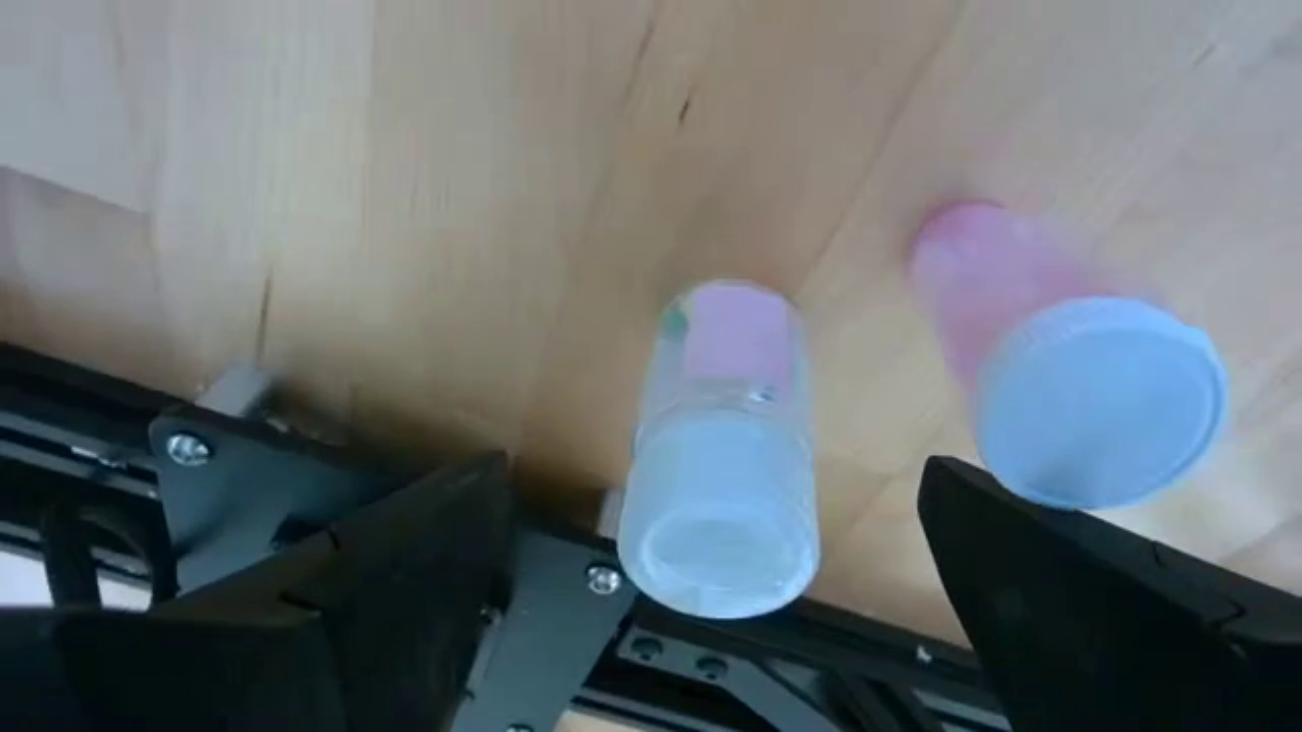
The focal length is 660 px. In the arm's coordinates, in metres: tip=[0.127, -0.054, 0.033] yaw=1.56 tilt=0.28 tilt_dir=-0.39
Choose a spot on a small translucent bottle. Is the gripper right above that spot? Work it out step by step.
Small translucent bottle: at (721, 511)
Where the gripper would land: (717, 487)
Gap right in the picture ≈ 0.000 m
Gap up in the picture ≈ 0.007 m (as if seen from straight overhead; perspective puts the point's pixel below the landing spot)
Picture right, in the arm's axes = (cos(yaw), sin(yaw)) = (cos(1.56), sin(1.56)) = (0.011, 1.000)
Picture up, in the arm's axes = (-sin(yaw), cos(yaw)) = (-1.000, 0.011)
Move = gap right × picture right + gap up × picture up = 0.000 × (0.011, 1.000) + 0.007 × (-1.000, 0.011) = (-0.007, 0.000) m
New position = tip + move = (0.127, -0.054) + (-0.007, 0.000) = (0.120, -0.054) m
Distance to move = √((-0.007)² + 0.000²) = 0.007 m
Lined up (within 0.02 m)? 0.007 < 0.02, so yes
